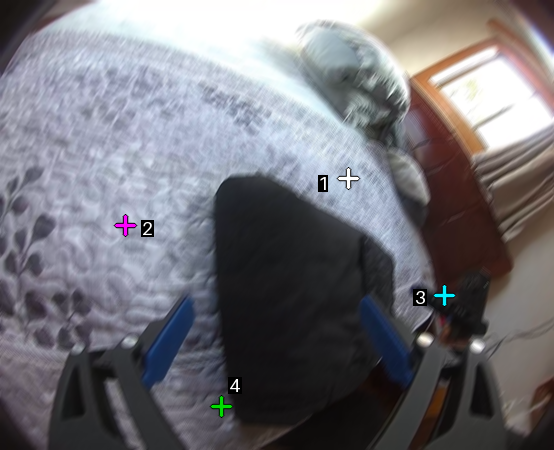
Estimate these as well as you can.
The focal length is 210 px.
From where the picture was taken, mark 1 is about 590 millimeters away.
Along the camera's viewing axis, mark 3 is 945 millimeters out.
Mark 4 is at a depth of 159 millimeters.
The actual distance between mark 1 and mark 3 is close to 1016 millimeters.
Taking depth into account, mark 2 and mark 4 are 205 millimeters apart.
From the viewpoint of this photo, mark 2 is 167 millimeters away.
